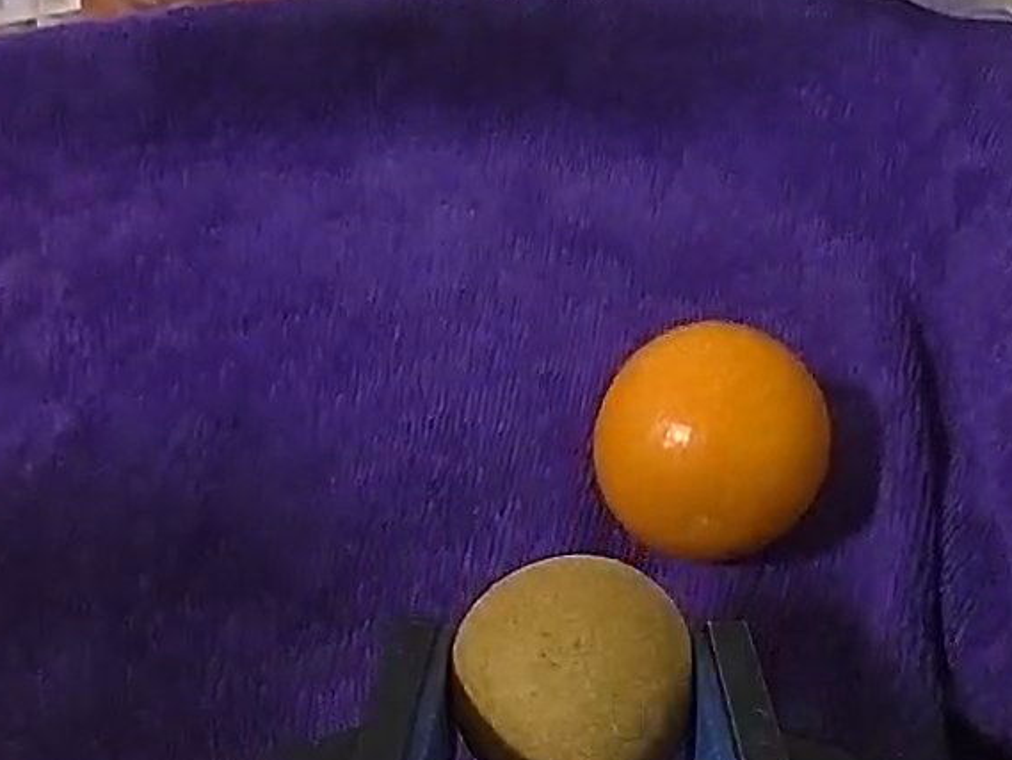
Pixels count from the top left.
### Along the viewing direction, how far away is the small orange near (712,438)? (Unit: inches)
5.8 inches.

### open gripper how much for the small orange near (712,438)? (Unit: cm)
3.4 centimetres.

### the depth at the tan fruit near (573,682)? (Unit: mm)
107 millimetres.

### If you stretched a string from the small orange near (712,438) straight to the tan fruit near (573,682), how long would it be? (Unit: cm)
4.9 centimetres.

